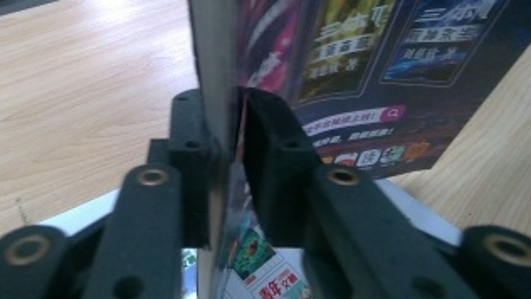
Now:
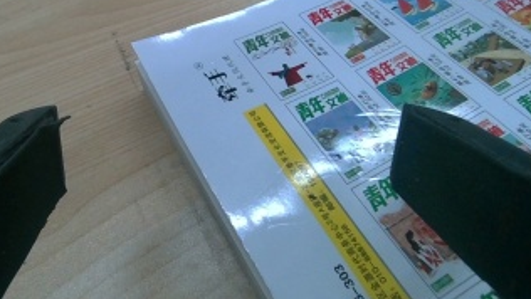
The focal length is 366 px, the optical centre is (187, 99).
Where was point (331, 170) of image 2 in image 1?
out of view
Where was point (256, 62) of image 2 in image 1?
hidden
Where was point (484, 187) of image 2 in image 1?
on the gripper
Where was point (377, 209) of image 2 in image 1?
out of view
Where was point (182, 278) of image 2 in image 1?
out of view
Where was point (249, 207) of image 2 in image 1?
out of view
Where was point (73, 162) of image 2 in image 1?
out of view
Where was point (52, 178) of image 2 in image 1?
on the gripper
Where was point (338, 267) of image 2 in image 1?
out of view
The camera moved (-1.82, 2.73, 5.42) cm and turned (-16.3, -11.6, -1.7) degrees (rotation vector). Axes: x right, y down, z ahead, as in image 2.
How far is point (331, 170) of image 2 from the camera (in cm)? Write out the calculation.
Match in image 1: out of view, so can't triangulate
Depth ≈ 12.0 cm
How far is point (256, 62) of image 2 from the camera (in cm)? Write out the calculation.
Match in image 1: hidden, so can't triangulate
Depth ≈ 14.7 cm
